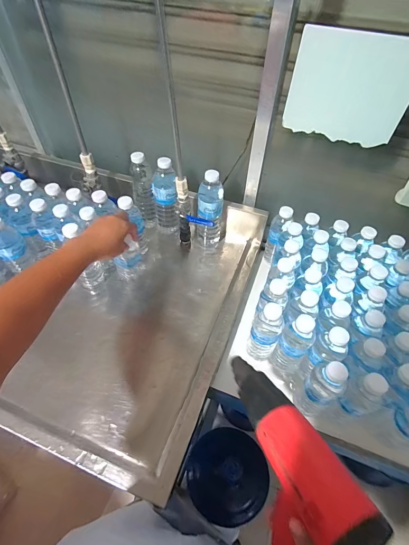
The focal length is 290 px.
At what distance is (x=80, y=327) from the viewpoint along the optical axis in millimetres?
641

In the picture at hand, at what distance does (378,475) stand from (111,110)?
1660mm

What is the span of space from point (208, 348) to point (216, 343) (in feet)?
0.068

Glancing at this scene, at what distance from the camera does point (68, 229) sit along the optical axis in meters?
0.591

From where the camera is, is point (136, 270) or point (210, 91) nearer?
point (136, 270)

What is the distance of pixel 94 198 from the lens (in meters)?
0.657

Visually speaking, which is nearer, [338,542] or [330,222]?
[338,542]

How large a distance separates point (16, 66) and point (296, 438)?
108.7 centimetres

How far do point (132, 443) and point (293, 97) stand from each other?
0.696 m

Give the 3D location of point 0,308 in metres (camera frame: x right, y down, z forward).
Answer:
(-0.239, 0.042, 0.345)

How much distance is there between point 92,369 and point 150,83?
0.766 m

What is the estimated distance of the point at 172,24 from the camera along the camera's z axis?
26.99 inches

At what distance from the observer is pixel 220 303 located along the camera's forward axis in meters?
0.686

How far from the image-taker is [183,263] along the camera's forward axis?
2.718 ft

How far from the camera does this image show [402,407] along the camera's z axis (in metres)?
0.493

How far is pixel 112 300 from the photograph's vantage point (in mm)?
714

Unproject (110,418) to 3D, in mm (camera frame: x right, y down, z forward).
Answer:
(-169, 263, 531)

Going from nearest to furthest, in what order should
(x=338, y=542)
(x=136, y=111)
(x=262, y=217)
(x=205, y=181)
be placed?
(x=338, y=542) → (x=205, y=181) → (x=262, y=217) → (x=136, y=111)

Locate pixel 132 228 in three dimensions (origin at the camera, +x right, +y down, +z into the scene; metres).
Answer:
(-0.139, -0.085, 0.566)

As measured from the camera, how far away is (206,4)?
0.733 m

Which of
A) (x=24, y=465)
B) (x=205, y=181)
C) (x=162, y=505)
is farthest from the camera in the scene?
(x=24, y=465)

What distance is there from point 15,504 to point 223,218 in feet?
4.524

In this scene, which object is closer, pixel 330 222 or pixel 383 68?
pixel 383 68
